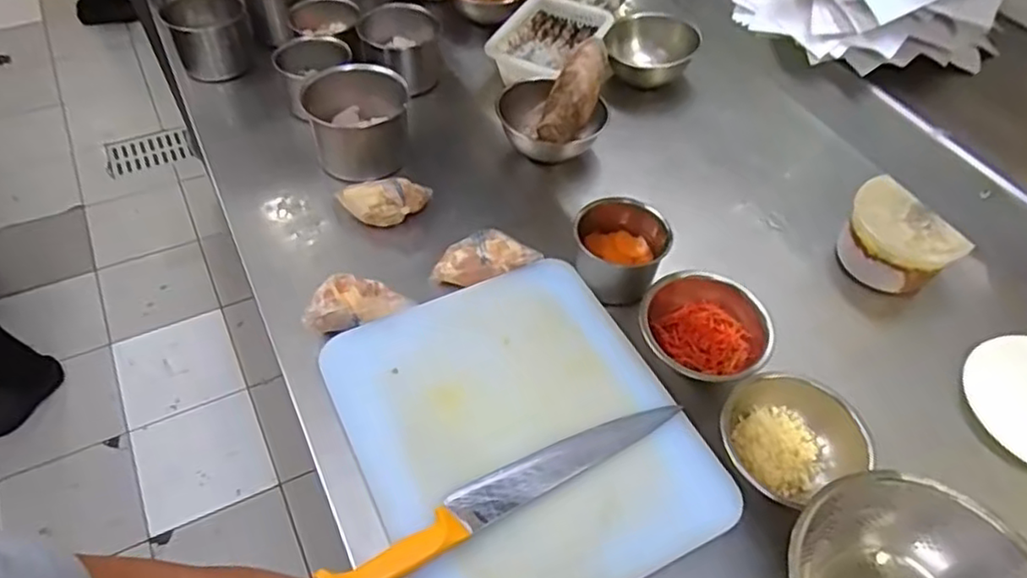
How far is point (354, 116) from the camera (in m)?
0.948
